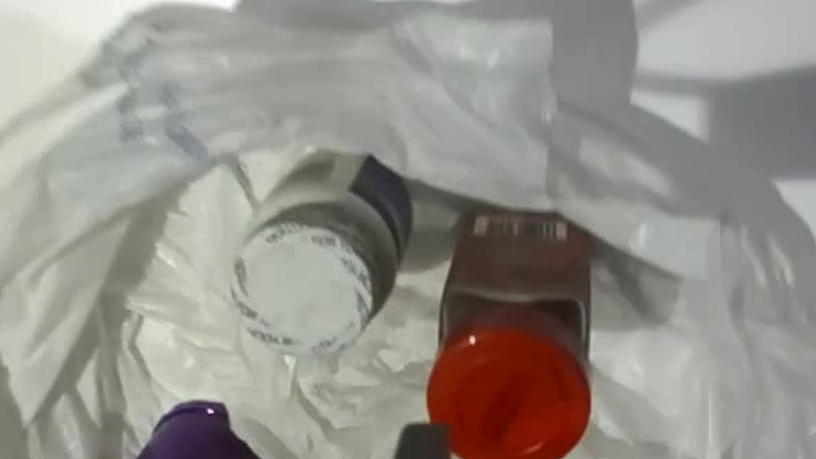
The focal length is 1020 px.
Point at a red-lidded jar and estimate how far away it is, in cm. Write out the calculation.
Position in the image: (509, 394)
Opposite edges: (440, 340), (586, 342)
Span in the image = sqrt((586 - 440)^2 + (342 - 340)^2) = 146 px
Real span ≈ 3.9 cm
Depth = focal length * real span / span in the image = 1020 * 3.9 / 146 = 27.2 cm
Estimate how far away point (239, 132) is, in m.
0.279
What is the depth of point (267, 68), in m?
0.269
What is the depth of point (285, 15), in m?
0.335
